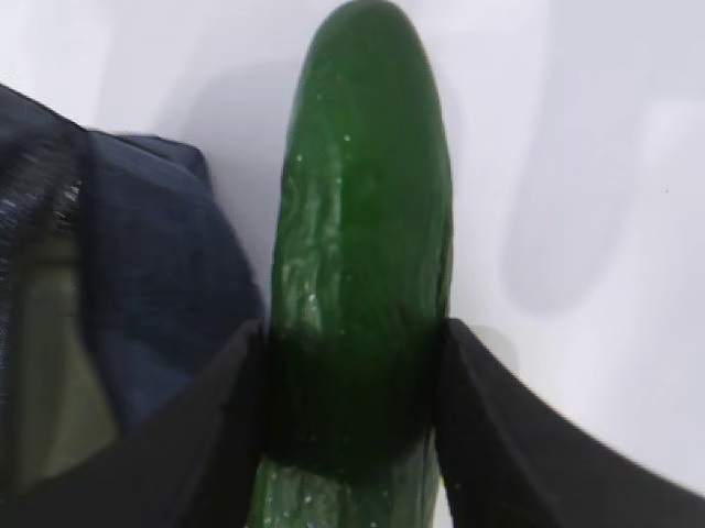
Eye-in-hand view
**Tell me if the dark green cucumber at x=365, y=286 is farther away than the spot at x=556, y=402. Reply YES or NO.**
NO.

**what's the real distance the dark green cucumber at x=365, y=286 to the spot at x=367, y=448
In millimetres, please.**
Measured point to point, the dark green cucumber at x=365, y=286 and the spot at x=367, y=448 are 34 millimeters apart.

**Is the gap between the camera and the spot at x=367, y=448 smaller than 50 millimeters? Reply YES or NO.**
NO.

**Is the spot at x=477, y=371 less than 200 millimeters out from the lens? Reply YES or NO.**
YES.

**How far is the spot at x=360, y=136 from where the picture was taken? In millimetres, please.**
The camera sees the spot at x=360, y=136 at a depth of 108 millimeters.

